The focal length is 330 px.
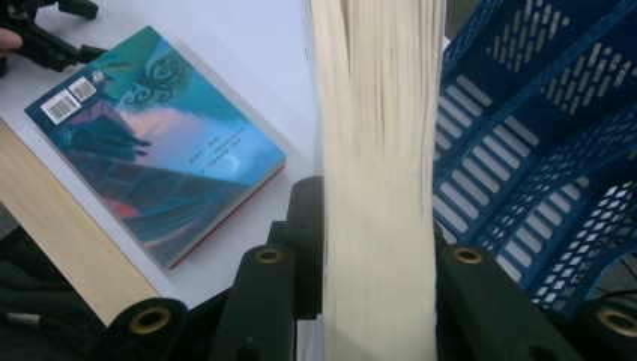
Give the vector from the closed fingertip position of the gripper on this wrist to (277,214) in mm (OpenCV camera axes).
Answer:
(-57, 33, 273)

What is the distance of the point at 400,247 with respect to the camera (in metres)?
0.071

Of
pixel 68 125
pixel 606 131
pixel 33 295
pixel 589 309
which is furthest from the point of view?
pixel 33 295

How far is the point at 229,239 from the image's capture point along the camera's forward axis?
374 mm

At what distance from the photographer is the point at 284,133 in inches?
16.34

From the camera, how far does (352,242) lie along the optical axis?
0.234ft

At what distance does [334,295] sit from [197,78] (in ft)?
1.202

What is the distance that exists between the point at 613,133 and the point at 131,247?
504mm

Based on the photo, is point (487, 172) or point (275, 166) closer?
point (275, 166)

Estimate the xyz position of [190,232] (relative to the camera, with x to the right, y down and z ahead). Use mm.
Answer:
(-129, 52, 328)

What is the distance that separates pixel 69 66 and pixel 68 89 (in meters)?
0.081

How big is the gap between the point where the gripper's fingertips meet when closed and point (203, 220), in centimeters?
25.5

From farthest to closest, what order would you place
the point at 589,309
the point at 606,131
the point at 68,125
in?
the point at 68,125 > the point at 606,131 > the point at 589,309

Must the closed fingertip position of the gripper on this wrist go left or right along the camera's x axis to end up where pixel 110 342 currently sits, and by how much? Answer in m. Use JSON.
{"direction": "left", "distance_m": 0.043}

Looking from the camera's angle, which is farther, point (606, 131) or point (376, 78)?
point (606, 131)

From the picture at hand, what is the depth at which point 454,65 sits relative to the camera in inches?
16.60

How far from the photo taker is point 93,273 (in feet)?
1.201

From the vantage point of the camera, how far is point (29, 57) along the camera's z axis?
37.3 centimetres

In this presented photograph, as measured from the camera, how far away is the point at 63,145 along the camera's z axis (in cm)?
34.4

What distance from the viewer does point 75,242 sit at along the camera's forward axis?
37.5 centimetres

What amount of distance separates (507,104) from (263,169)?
0.940 ft

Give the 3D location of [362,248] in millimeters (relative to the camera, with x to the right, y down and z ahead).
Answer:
(10, 15, 71)

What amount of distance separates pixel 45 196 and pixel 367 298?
1.519ft

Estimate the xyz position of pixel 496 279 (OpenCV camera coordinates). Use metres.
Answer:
(0.036, 0.020, 0.065)

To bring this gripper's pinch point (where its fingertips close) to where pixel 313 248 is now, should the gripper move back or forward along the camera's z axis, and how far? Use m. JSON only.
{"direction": "back", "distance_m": 0.034}

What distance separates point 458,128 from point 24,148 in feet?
1.807
